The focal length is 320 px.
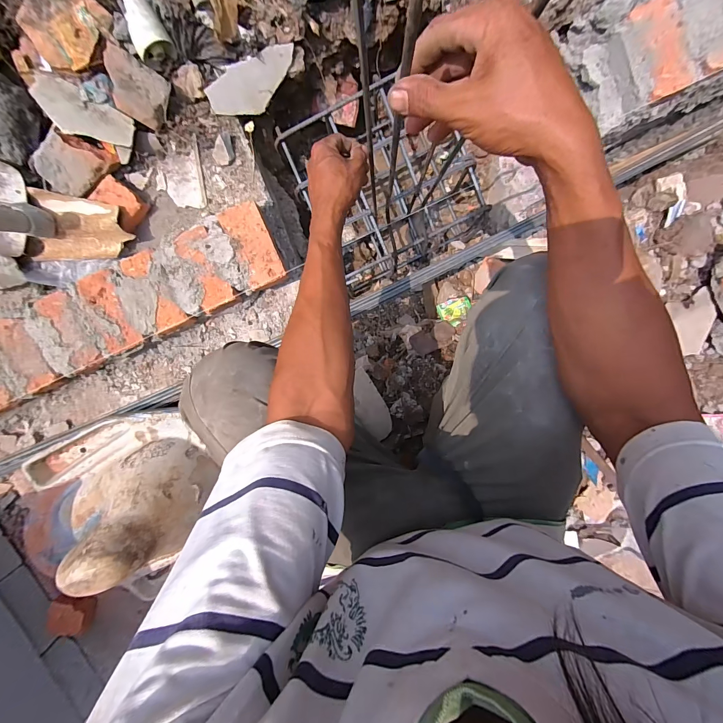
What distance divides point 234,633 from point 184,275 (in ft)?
2.01

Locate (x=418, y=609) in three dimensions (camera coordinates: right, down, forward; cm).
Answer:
(3.8, 16.4, 21.0)

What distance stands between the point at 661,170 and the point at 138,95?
1150 millimetres

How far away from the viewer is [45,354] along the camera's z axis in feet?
2.06

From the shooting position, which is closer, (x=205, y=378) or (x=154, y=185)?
(x=205, y=378)

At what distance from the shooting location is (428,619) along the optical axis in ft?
0.67

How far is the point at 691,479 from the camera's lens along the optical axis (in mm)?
221

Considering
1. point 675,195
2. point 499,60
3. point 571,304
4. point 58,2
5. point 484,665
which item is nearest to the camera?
point 484,665

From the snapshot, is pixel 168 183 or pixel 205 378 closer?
pixel 205 378

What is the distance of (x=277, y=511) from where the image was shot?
0.21 metres

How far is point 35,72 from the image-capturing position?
1.898 ft

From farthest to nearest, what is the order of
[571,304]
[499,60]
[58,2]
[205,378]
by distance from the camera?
[58,2] → [205,378] → [571,304] → [499,60]

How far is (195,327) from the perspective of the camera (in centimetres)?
69.6

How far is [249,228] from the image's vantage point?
0.61 meters

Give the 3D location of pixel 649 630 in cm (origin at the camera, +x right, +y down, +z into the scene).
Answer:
(15.8, 14.7, 17.4)

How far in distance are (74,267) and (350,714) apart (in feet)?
2.90

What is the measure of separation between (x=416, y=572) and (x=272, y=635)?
0.360 ft

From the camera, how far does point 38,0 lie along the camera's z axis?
20.84 inches

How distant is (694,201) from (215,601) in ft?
3.63

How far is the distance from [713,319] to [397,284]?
0.67 meters

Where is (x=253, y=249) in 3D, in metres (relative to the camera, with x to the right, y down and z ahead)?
(-0.208, -0.215, 0.612)

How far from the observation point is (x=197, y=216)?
2.207 feet

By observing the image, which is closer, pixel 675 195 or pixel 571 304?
pixel 571 304
